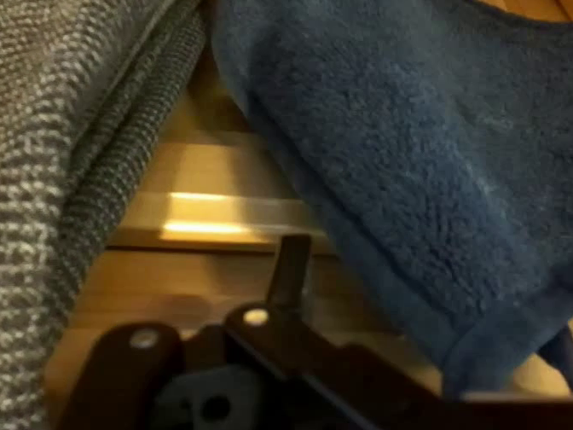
Operator: I'd like to know which is nearer the camera: the plain medium-dark blue dish cloth located at (449,154) or pixel (218,50).
(1) pixel (218,50) (2) the plain medium-dark blue dish cloth located at (449,154)
Robot: 2
Operator: depth of pixel (531,218)
(1) 18.5 centimetres (2) 6.4 centimetres (3) 3.7 centimetres (4) 10.9 centimetres
Robot: 1
Operator: How far into the scene is pixel (310,369), counting from the camera?
(1) 9.3 centimetres (2) 18.4 centimetres (3) 13.1 centimetres
Robot: 1
Operator: Less than 6.8 centimetres between the lens and pixel (422,239)?
(1) No (2) Yes
Robot: 1
